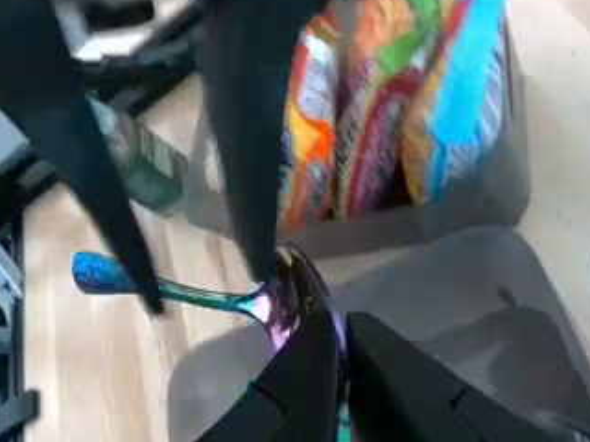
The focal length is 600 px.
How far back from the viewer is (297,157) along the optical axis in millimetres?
313

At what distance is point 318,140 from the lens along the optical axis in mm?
300

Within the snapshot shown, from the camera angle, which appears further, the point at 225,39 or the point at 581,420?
the point at 581,420

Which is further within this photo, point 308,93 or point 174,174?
point 174,174

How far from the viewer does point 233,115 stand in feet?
0.487

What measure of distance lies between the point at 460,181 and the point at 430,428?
235 millimetres

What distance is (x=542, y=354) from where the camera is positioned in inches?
11.68

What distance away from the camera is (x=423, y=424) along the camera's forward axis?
0.065 metres

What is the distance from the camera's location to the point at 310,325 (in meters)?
0.098

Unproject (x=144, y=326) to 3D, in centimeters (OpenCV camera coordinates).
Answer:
(-11.7, 8.3, 46.2)

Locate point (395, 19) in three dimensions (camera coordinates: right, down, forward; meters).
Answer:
(0.051, -0.103, 0.307)

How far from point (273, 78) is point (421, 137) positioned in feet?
0.464

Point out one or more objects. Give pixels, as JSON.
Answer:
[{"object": "iridescent spoon", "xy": [176, 290]}]

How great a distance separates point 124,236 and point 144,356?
0.330 meters

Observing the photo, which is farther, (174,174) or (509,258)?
(174,174)

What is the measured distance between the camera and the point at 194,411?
1.026 ft

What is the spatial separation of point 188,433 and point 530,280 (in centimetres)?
19.4

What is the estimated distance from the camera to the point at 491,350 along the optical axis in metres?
0.311
